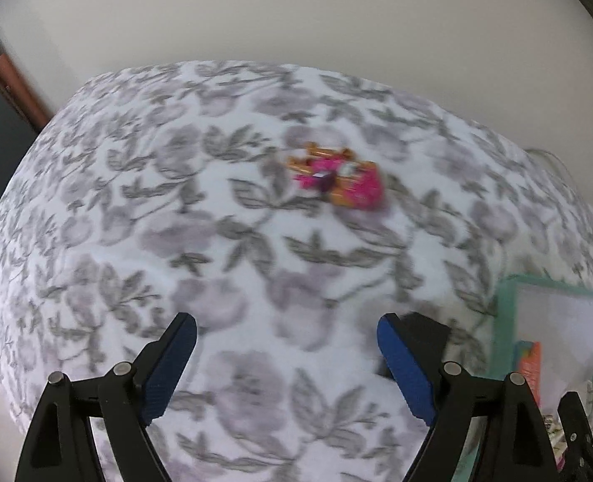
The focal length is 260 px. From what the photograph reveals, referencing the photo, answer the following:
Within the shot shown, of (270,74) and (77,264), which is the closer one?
(77,264)

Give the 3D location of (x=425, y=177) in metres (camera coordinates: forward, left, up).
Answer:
(0.235, -0.133, 0.065)

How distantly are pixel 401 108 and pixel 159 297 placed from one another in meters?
0.341

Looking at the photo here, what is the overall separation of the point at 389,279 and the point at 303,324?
7.8cm

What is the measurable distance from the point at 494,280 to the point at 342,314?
0.158m

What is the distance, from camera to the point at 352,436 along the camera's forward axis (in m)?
0.154

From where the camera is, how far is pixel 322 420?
0.160 metres

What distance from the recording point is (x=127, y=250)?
0.217 m

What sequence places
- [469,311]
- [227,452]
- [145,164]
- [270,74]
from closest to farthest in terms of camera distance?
1. [227,452]
2. [469,311]
3. [145,164]
4. [270,74]

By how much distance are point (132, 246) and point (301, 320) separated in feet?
0.587

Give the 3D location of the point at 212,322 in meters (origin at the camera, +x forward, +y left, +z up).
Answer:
(0.192, 0.067, -0.065)

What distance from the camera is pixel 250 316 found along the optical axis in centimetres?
19.3

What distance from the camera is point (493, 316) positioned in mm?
180

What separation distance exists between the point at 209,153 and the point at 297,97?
131mm

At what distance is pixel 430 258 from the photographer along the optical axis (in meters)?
0.205

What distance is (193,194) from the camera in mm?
238

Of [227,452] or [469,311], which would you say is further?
[469,311]

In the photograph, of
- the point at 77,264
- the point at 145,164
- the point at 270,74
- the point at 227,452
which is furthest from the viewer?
the point at 270,74

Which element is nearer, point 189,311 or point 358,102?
point 189,311

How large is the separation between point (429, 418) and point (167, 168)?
0.994ft

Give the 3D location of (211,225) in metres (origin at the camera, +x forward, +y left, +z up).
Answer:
(0.223, 0.077, 0.014)

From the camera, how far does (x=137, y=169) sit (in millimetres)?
258

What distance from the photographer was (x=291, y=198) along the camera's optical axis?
9.08 inches
